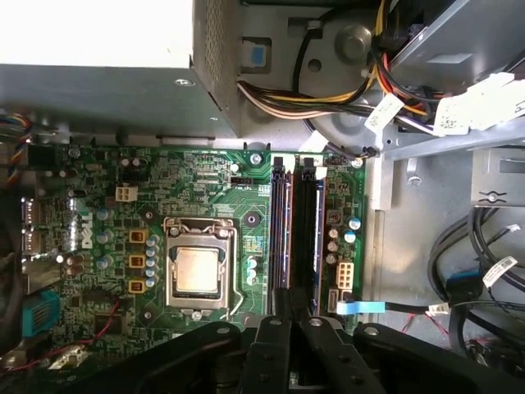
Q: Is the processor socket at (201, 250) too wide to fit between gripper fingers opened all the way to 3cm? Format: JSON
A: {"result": true}
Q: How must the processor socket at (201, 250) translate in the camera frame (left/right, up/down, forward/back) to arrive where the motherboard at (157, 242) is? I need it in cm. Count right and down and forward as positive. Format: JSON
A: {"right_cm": -3.3, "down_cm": -0.5, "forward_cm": 0.4}
